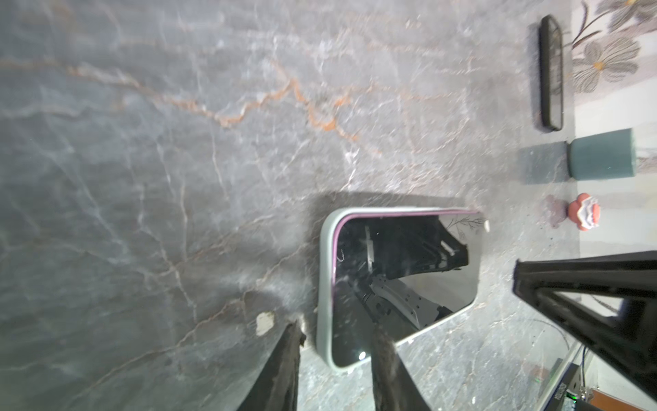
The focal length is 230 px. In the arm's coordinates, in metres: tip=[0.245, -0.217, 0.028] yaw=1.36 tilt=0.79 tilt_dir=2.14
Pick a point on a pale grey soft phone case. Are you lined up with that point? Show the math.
Pale grey soft phone case: at (325, 285)
Spot straight below the gripper: (318, 324)
Gap right in the picture ≈ 0.003 m
Gap up in the picture ≈ 0.016 m
Picture right, in the arm's axes = (cos(yaw), sin(yaw)) = (cos(1.36), sin(1.36)) = (0.209, 0.978)
Picture up, in the arm's axes = (-sin(yaw), cos(yaw)) = (-0.978, 0.209)
Move = gap right × picture right + gap up × picture up = 0.003 × (0.209, 0.978) + 0.016 × (-0.978, 0.209) = (-0.015, 0.006) m
Target = tip + move = (0.245, -0.217) + (-0.015, 0.006) = (0.230, -0.211) m
Length of the move = √((-0.015)² + 0.006²) = 0.016 m
Lined up (within 0.02 m)? 0.016 < 0.02, so yes
